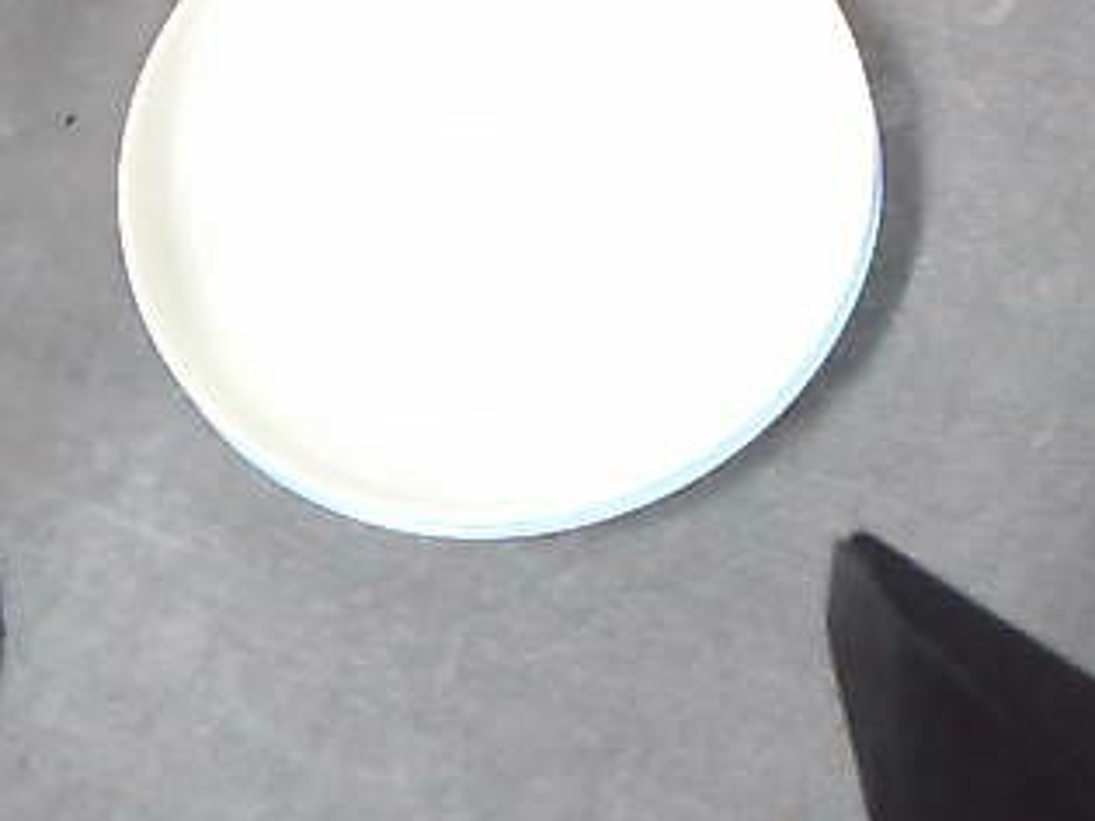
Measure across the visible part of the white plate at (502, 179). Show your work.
Physical size ≈ 21.0 cm
Edge pixels: (119, 182), (881, 182)
Size in pixels = 881 - 119 = 762 px
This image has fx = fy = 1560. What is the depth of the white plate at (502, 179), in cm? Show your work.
Depth = focal length · physical size / size in pixels = 1560 · 21.0 / 762 = 43.0 cm
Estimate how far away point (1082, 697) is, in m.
0.09
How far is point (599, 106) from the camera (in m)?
0.45
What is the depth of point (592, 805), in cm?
36.6
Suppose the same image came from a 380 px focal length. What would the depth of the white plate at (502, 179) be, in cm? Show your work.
Depth = focal length · physical size / size in pixels = 380 · 21.0 / 762 = 10.5 cm
